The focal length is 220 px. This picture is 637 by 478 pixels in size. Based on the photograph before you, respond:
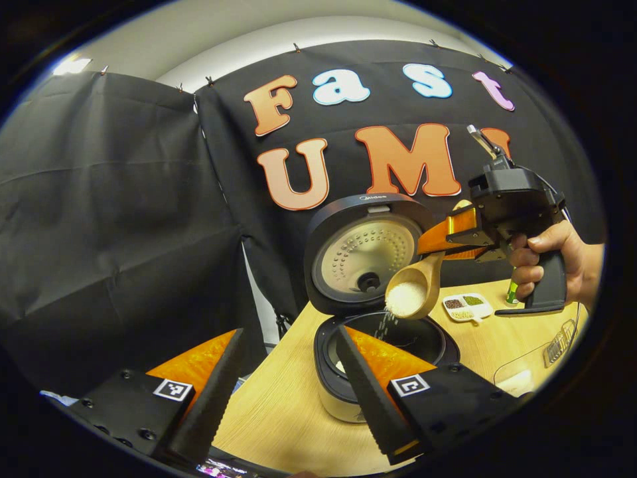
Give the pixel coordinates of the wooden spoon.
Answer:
[413,292]

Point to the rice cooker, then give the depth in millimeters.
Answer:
(429, 340), 300 millimeters

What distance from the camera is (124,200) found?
43.2 centimetres

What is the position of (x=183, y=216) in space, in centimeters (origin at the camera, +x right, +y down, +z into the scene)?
(-50.8, -10.3, 68.4)

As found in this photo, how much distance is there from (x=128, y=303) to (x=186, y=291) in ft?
0.823

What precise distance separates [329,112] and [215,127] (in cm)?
59.9

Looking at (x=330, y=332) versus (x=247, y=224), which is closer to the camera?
(x=330, y=332)

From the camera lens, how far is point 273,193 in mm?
904

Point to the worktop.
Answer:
(270,425)

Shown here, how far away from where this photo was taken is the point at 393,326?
379mm

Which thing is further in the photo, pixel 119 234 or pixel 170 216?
pixel 170 216

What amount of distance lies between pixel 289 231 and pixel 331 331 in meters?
0.668

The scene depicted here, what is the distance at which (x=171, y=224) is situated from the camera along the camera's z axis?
2.038 feet

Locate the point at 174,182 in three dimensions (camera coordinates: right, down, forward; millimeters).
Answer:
(-545, -257, 653)

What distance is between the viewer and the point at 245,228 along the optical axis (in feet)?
3.278

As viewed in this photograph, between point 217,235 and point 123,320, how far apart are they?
0.572 meters

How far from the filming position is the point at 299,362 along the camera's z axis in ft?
1.453

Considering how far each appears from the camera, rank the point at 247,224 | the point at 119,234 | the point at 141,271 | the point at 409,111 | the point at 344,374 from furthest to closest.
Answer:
the point at 247,224
the point at 409,111
the point at 141,271
the point at 119,234
the point at 344,374

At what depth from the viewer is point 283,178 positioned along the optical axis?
864 millimetres

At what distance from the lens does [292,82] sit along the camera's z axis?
706mm
